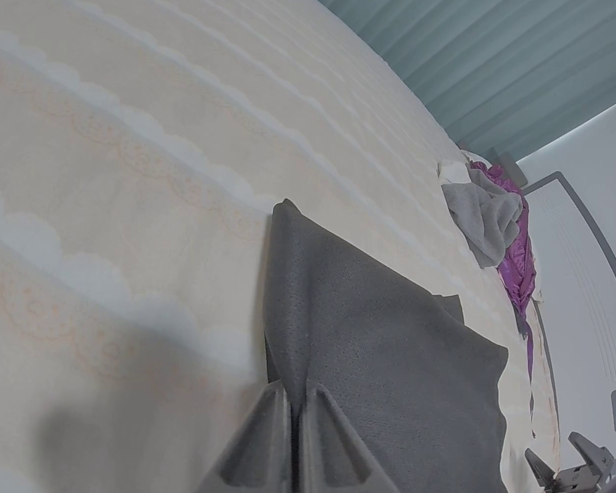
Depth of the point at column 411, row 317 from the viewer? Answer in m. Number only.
0.173
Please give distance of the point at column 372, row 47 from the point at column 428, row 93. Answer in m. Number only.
0.422
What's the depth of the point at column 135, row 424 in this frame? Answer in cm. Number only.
6.2
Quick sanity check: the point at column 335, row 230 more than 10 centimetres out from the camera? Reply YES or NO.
YES
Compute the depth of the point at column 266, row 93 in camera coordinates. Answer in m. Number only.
0.192
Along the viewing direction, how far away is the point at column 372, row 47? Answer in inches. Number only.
46.4
